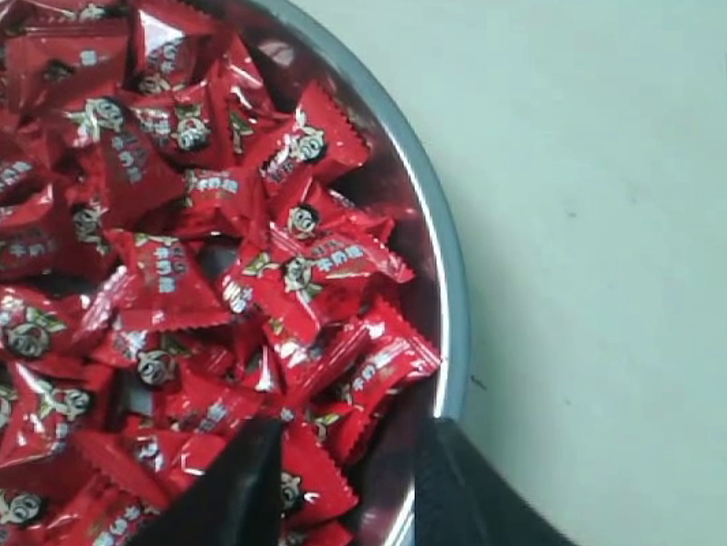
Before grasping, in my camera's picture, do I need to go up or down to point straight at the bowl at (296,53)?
up
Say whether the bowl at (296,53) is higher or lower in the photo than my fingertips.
higher
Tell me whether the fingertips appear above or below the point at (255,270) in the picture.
below
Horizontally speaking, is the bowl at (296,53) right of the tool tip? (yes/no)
no
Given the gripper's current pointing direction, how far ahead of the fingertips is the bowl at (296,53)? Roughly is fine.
12 cm
